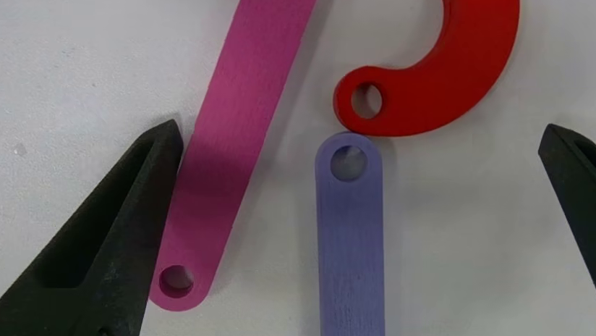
the surface at [325, 221] depth value	0.13 metres
measured depth of the surface at [483, 52]	0.12 metres
range the surface at [13, 219] to the surface at [325, 221]	0.08 metres
the surface at [13, 219] depth value	0.13 metres
depth of the surface at [292, 69]	0.13 metres
